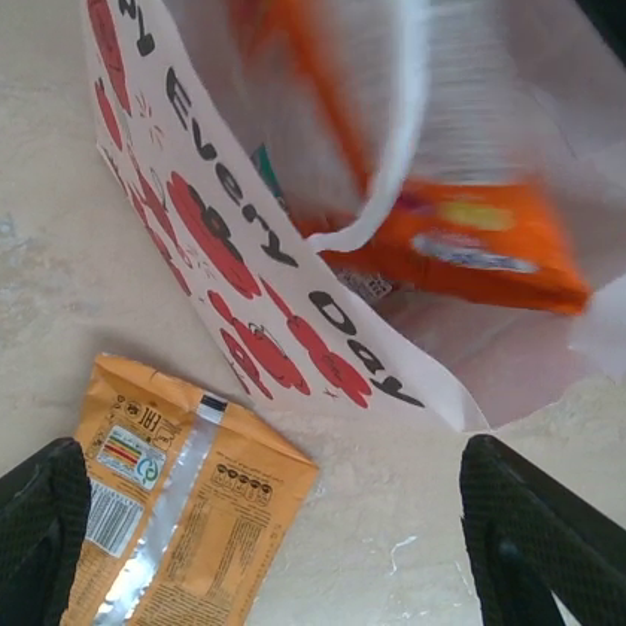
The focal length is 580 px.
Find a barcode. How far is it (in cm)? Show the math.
Location: (114, 513)
Endpoints: (96, 542), (120, 493)
Span in pixels = sqrt((120 - 96)**2 + (542 - 493)**2) = 55 px
Real span ~ 2.8 cm
Distance from the camera = focal length * real span / span in pixels = 580 * 2.8 / 55 = 29.5 cm
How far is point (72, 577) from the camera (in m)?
0.089
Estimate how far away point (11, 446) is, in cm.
35.9
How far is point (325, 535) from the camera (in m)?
0.381
